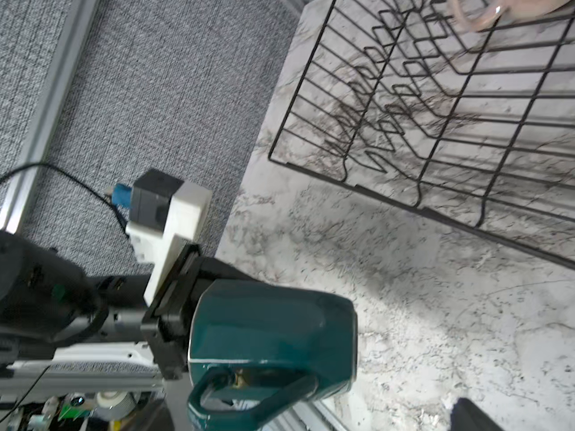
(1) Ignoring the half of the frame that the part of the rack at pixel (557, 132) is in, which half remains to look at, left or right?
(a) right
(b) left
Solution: b
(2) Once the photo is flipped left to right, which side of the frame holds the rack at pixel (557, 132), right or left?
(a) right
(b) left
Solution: b
